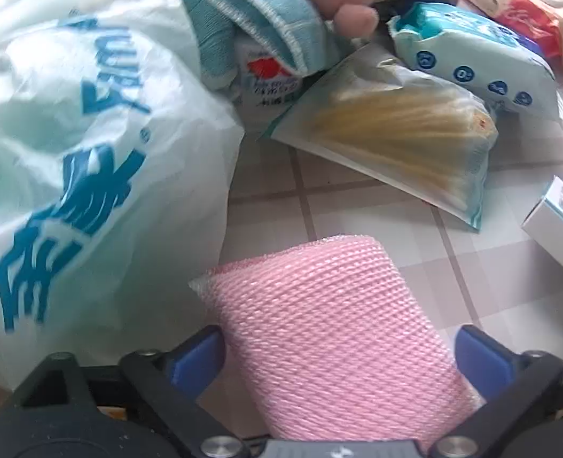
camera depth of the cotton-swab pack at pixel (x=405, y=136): 8.1 inches
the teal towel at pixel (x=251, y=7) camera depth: 6.9 inches
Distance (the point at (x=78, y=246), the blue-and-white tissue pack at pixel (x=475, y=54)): 9.3 inches
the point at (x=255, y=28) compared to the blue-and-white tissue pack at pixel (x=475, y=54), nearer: The point at (x=255, y=28)
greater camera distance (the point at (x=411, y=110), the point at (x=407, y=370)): The point at (x=411, y=110)
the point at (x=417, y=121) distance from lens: 8.0 inches
